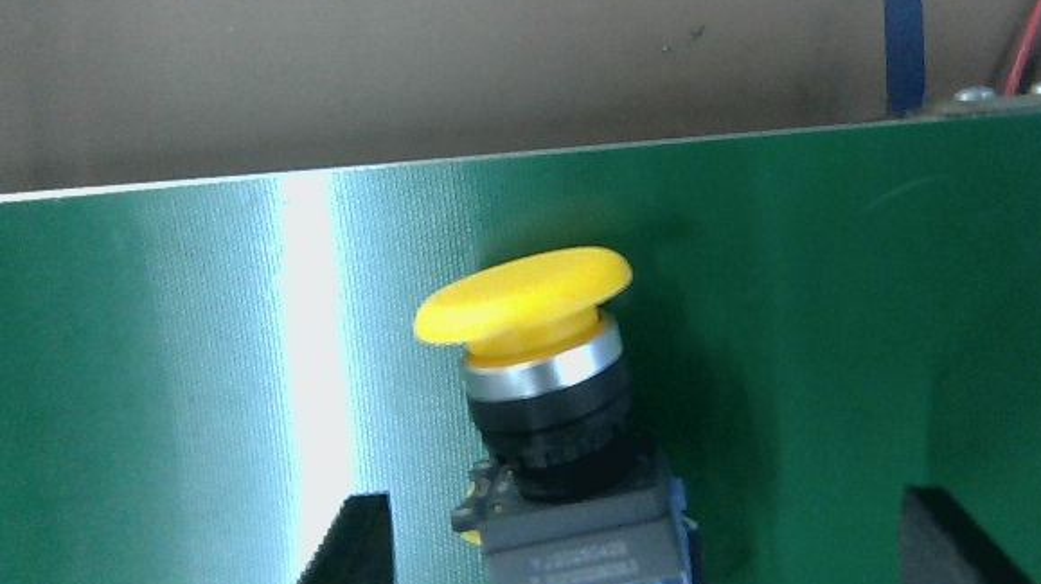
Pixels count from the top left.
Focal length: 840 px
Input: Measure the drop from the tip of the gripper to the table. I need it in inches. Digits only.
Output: 3.1
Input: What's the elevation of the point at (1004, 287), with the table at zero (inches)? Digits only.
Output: 2.7
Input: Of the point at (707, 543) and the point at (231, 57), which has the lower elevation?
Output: point at (231, 57)
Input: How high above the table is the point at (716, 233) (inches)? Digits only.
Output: 2.7
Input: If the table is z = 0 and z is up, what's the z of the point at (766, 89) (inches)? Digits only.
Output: 0.0
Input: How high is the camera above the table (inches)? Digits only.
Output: 9.3
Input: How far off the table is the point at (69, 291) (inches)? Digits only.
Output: 2.7
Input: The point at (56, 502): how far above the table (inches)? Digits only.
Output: 2.7
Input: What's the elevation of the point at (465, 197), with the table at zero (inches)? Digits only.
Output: 2.8
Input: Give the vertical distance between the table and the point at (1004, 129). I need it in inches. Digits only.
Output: 2.8
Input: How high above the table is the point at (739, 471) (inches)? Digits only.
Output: 2.7
